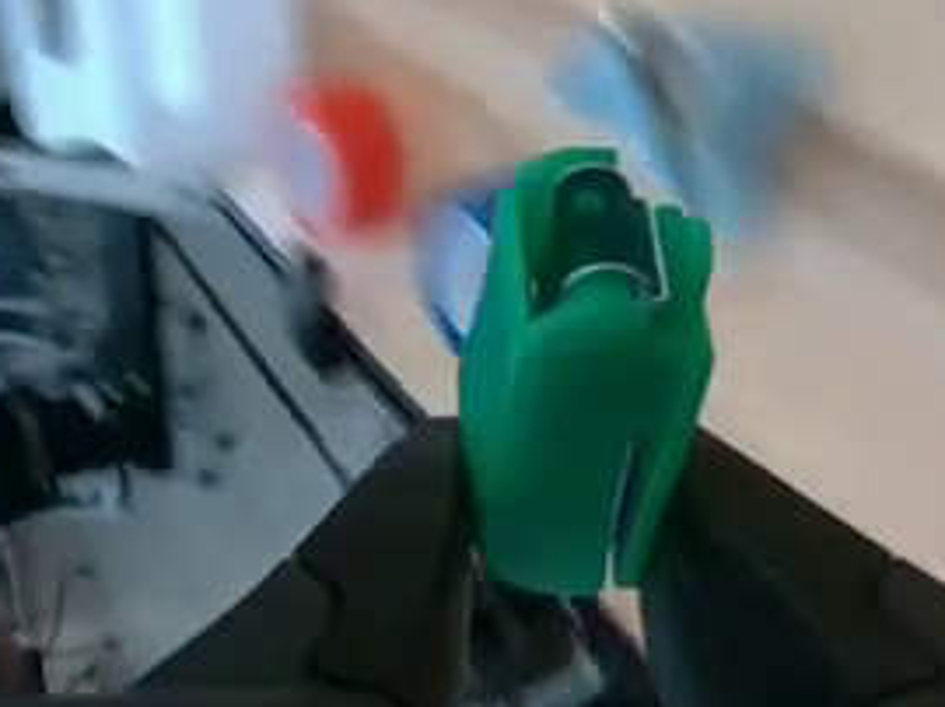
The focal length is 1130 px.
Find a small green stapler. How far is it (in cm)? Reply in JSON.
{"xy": [579, 369], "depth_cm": 8.2}
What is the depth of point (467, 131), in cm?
37.5
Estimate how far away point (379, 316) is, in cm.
46.4
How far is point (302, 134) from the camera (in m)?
0.43
